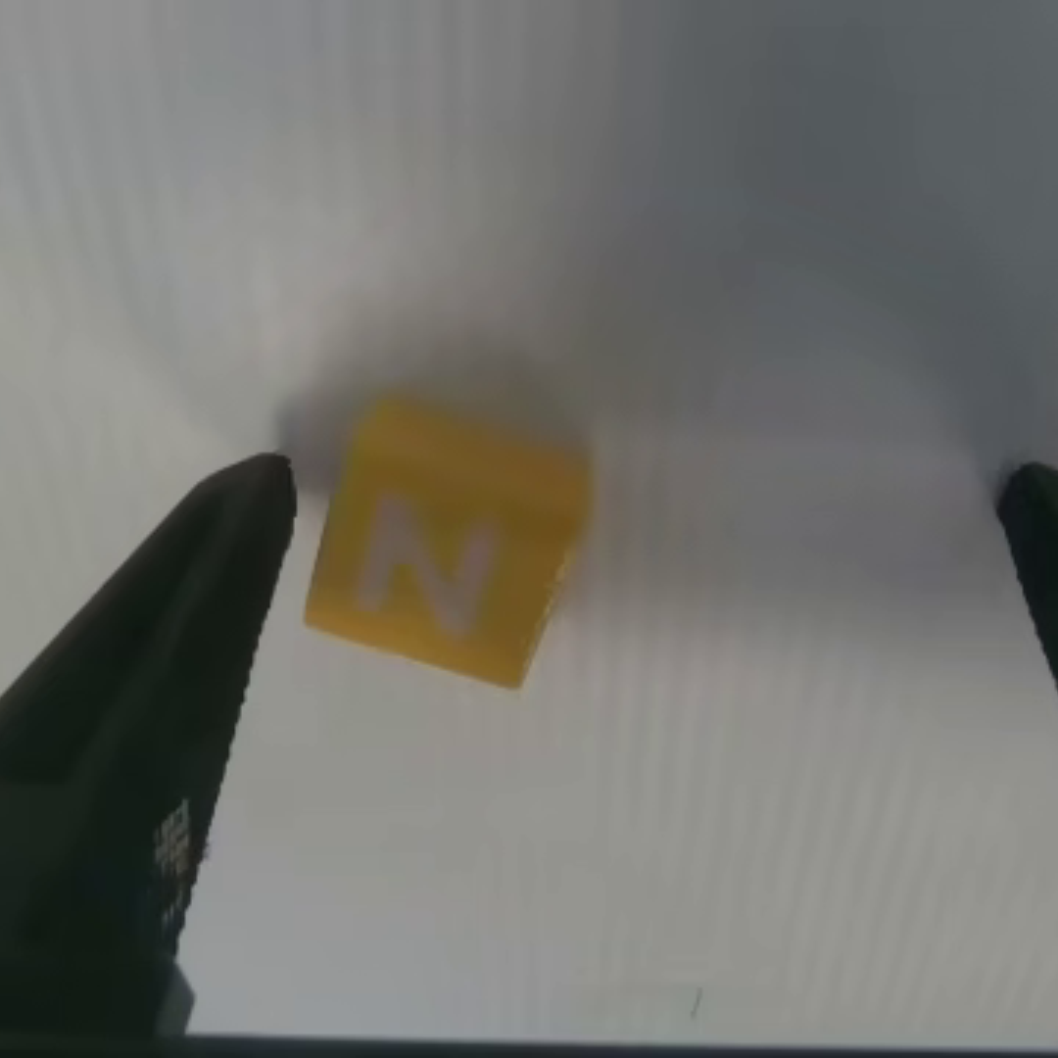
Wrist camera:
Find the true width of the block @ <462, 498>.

A gripper closing on the block @ <462, 498> needs an opening of about 0.028 m.

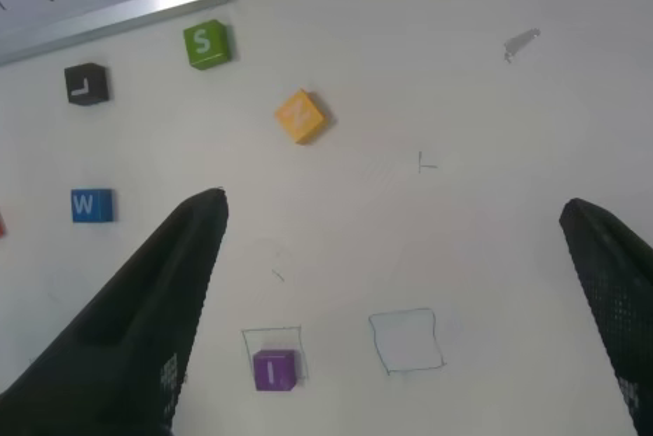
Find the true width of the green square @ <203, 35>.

A gripper closing on the green square @ <203, 35> needs an opening of about 0.033 m.

